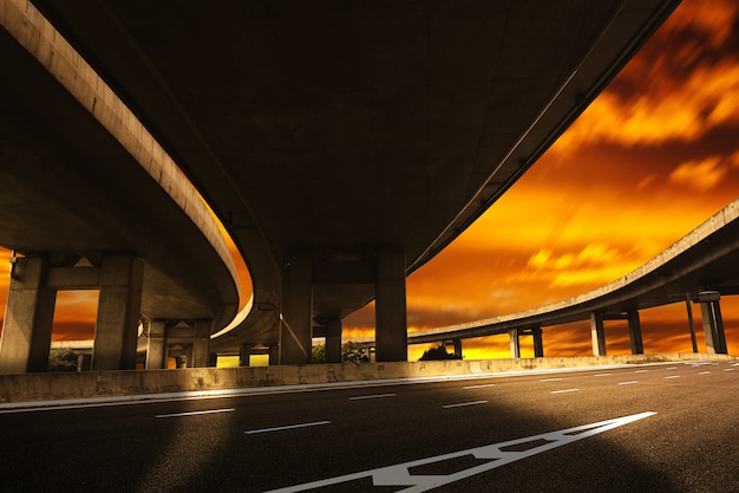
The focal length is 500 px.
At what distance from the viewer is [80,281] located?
27750 mm

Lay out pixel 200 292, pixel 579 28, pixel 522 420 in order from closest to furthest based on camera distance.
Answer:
pixel 522 420 < pixel 579 28 < pixel 200 292

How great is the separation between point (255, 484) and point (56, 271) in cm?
2882

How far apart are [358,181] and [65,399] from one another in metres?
13.1

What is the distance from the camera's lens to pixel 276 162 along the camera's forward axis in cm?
1866

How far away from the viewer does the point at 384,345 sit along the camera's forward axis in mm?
30703

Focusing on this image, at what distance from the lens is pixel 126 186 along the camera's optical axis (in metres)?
20.8

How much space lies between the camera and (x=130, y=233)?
24344 mm

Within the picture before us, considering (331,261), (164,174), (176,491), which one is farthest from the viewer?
(331,261)

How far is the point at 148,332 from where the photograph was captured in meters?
61.3

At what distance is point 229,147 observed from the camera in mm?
17047

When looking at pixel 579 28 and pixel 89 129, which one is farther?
pixel 89 129

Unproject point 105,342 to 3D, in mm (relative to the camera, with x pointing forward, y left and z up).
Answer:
(27250, 14427, -5228)

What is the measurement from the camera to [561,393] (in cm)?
1379

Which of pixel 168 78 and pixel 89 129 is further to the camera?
pixel 89 129

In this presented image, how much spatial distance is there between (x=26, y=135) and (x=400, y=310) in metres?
21.6

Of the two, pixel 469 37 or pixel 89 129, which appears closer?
pixel 469 37

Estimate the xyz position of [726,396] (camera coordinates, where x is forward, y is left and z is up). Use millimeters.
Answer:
(13016, -9326, -3916)

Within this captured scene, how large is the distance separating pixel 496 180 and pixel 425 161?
548 cm

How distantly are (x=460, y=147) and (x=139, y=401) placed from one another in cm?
1339

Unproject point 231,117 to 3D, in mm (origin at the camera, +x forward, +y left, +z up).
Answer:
(15211, 4198, 3927)

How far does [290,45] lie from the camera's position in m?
12.1

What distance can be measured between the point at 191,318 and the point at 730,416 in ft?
191
